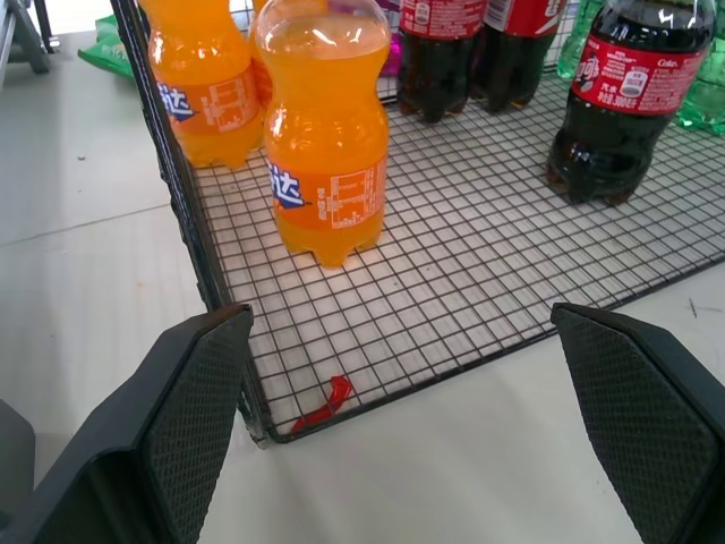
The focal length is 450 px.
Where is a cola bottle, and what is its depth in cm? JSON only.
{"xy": [438, 28], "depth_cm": 30.7}
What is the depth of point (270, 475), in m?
0.18
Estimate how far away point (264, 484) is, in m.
0.17
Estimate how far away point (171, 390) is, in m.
0.07
